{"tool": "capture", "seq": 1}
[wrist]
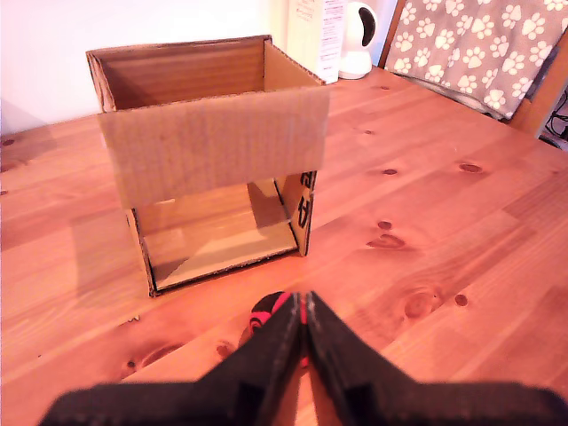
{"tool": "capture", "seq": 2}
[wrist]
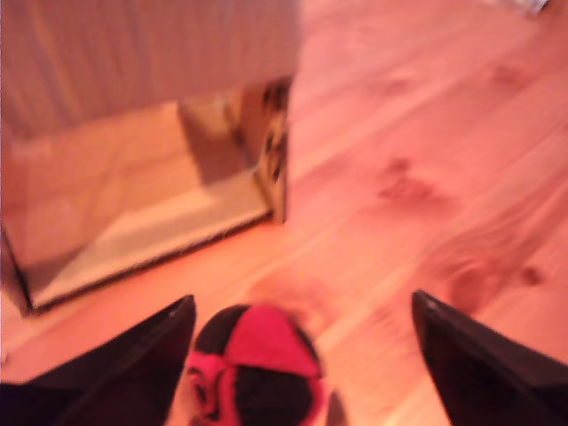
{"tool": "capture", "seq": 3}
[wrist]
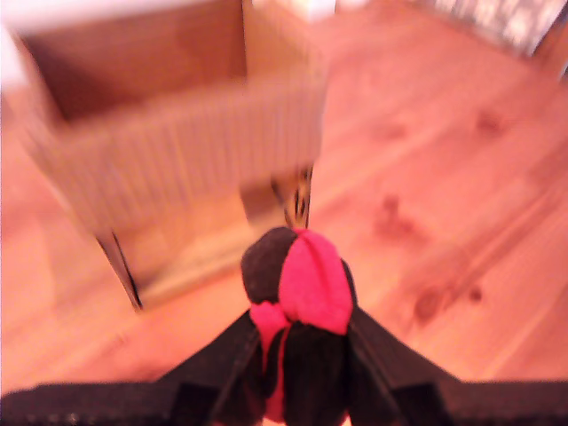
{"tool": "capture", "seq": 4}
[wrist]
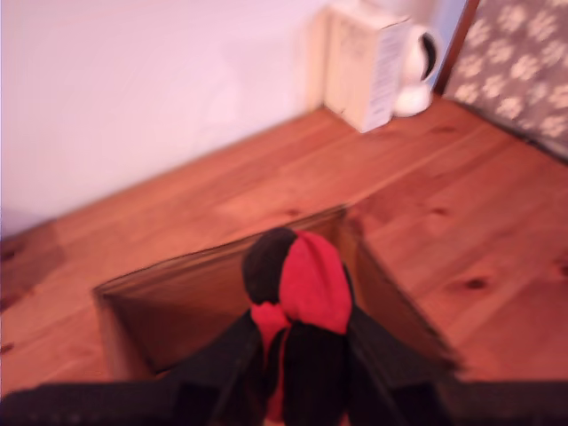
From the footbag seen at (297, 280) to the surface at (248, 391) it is 0.027 meters.
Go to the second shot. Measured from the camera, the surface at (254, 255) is 0.216 meters away.
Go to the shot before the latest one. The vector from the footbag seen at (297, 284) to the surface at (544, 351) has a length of 0.298 meters.
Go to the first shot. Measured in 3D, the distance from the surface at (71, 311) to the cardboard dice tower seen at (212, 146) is 0.190 meters.
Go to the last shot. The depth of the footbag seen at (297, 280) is 0.098 meters.
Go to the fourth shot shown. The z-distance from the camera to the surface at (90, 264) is 0.432 meters.
